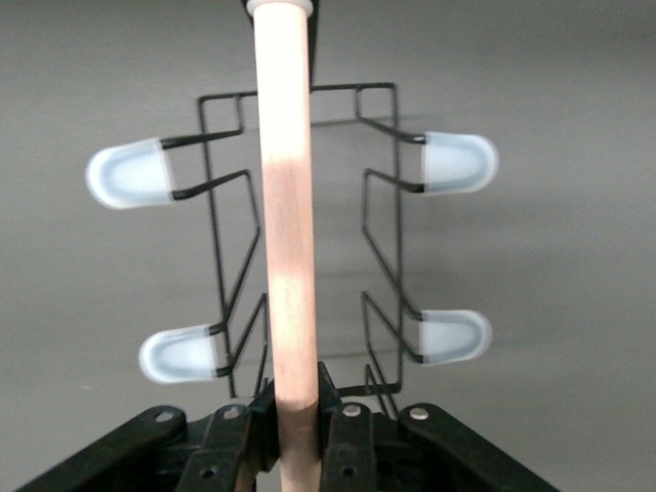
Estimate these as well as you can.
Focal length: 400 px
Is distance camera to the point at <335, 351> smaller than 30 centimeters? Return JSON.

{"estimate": false}

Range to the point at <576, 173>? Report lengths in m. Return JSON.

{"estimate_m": 0.375}

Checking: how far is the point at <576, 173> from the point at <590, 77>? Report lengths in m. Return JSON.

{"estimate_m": 0.085}

